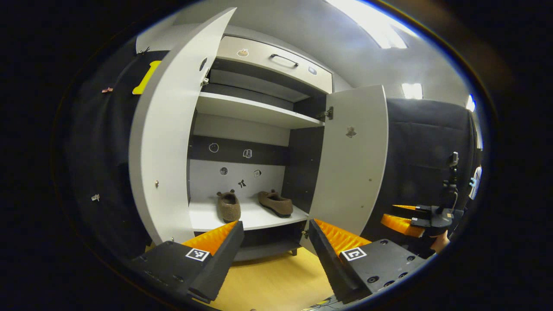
**Guess how far the surface at <309, 116> is from the lens.**
23.7 inches

**Please tell me whether the surface at <246, 95> or the surface at <293, 119> is farther from the camera.**
The surface at <246, 95>

**What is the distance between the camera and the surface at <260, 167>?**
26.9 inches

**Check which of the surface at <367, 80> and the surface at <266, 245> is farther from the camera.**
The surface at <367, 80>

**What's the spatial distance between the surface at <266, 245> and the surface at <257, 156>?**
19.3 inches

**Depth to the surface at <257, 156>, please.**
26.4 inches

